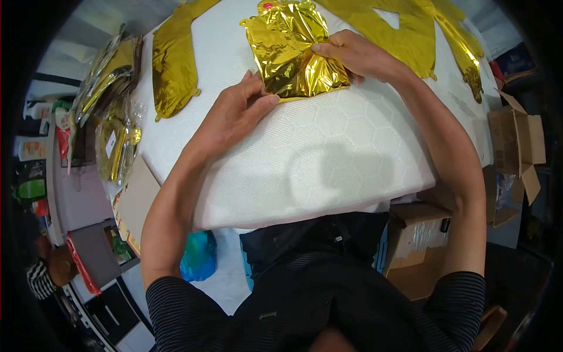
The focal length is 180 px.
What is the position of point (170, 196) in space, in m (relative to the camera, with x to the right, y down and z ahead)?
(-0.160, 0.013, 0.209)

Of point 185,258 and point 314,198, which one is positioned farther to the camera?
point 185,258

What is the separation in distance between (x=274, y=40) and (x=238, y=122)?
0.14 m

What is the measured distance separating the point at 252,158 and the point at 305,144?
8.6cm

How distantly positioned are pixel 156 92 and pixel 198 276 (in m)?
0.84

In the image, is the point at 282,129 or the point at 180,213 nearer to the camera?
the point at 180,213

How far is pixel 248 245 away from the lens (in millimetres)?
525

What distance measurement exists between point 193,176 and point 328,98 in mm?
235

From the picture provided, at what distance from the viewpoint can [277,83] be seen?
233 millimetres

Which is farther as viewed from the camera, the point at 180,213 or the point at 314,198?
the point at 314,198

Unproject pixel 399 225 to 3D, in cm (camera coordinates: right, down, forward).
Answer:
(41.9, 14.3, 57.2)

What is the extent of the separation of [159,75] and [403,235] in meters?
1.10

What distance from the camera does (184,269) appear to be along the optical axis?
70.0 cm

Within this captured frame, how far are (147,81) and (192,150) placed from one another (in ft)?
0.99

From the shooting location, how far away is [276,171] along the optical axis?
0.916 ft

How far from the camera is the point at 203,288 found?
40.93 inches

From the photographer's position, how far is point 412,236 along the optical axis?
0.73m

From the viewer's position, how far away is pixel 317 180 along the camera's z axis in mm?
274

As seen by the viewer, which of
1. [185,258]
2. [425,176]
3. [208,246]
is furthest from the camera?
[208,246]

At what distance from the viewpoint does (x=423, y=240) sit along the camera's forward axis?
719mm

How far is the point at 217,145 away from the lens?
215 mm

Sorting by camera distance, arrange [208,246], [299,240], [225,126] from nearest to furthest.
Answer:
1. [225,126]
2. [299,240]
3. [208,246]

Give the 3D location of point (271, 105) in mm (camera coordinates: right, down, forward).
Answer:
(-23, -117, 240)
